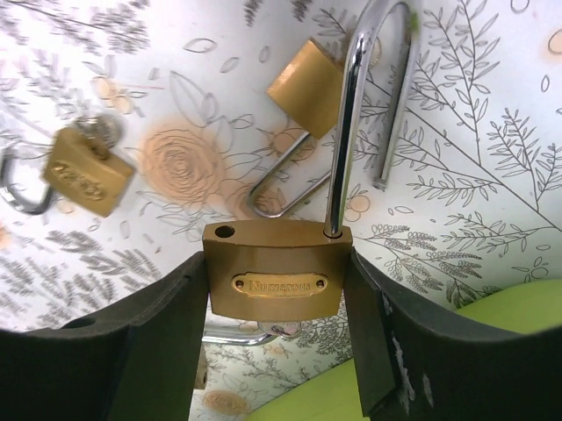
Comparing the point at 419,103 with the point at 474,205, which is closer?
the point at 419,103

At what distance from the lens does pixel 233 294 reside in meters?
0.142

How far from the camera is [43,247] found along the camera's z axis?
0.688ft

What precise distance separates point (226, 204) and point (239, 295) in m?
0.054

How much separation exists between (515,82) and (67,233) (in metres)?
0.236

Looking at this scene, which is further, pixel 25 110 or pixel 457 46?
pixel 25 110

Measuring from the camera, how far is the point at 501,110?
0.139 meters

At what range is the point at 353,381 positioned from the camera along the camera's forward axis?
208 mm

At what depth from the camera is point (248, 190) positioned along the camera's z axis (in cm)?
17.2

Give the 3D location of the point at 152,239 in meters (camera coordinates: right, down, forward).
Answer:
(-0.074, 0.014, 0.197)

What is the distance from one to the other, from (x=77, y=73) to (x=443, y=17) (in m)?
0.149

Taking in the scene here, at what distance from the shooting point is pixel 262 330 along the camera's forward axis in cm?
22.9

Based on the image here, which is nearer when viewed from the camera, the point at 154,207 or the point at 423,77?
the point at 423,77

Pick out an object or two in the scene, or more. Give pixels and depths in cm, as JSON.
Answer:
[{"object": "small padlock", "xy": [81, 180], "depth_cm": 16.5}, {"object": "big padlock", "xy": [277, 281], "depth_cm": 13.6}, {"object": "key", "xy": [98, 131], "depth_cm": 16.2}]

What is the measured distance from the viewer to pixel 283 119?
0.151 metres

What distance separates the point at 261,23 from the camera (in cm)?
13.1

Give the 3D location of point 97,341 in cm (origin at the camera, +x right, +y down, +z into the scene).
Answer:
(-3.0, 2.1, 5.6)

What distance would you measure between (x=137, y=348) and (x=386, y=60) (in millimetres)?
129
